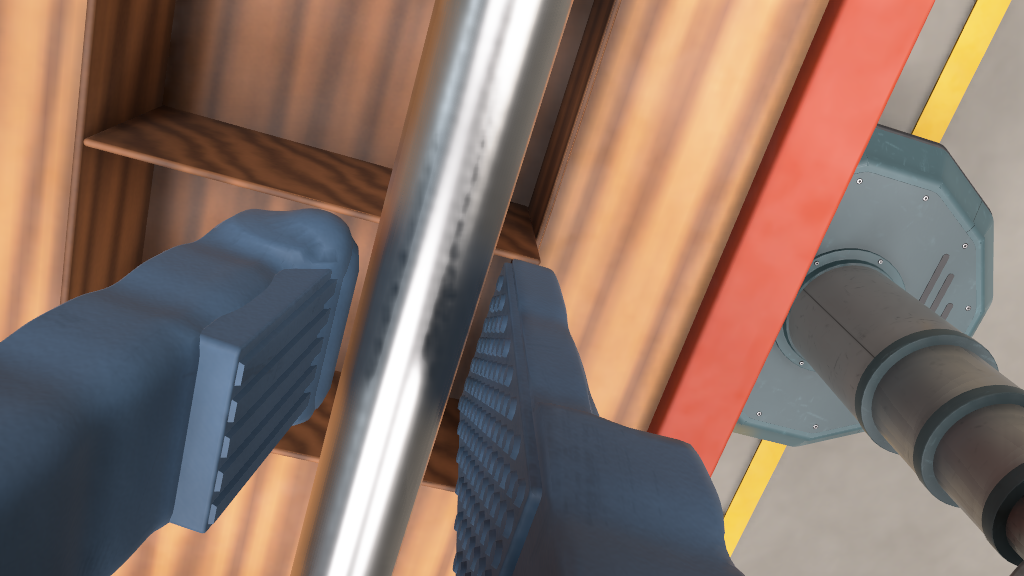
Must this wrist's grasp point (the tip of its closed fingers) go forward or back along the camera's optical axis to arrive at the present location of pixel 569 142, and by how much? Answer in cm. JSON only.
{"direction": "forward", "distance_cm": 16.9}

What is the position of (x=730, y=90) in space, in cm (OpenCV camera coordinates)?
(10.3, -9.3, 36.0)

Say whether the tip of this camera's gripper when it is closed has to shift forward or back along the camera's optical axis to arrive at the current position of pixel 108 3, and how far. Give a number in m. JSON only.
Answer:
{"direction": "forward", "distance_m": 0.125}

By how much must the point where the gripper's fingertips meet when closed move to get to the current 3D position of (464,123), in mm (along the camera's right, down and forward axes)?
(0, -32, -33)

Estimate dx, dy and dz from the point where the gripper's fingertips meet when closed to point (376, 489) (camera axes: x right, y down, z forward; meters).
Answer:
(-0.017, 0.027, -0.009)

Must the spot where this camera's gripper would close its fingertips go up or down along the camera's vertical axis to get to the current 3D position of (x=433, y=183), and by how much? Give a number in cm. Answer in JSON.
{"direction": "up", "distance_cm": 2.4}

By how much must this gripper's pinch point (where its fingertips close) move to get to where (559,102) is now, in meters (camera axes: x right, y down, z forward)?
(0.028, -0.094, 0.211)

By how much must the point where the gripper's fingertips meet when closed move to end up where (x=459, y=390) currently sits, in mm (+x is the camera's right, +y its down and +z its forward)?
(-22, 47, 266)

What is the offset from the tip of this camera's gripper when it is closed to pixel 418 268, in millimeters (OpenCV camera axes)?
(-8, -11, -24)

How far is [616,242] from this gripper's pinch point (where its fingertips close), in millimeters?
251

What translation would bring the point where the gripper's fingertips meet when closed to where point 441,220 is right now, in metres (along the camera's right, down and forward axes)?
(-0.004, -0.019, -0.027)

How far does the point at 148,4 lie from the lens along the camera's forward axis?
303 millimetres

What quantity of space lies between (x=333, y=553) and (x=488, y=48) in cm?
9.4

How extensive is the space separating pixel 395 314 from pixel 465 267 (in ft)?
0.045

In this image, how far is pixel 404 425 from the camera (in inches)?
5.16

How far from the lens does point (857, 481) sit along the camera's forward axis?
149.2 centimetres

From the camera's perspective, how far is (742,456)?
145.7 cm

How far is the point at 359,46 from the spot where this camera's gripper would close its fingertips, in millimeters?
237

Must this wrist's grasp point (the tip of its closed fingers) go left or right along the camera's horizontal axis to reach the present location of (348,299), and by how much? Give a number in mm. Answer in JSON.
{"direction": "left", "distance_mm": 20}
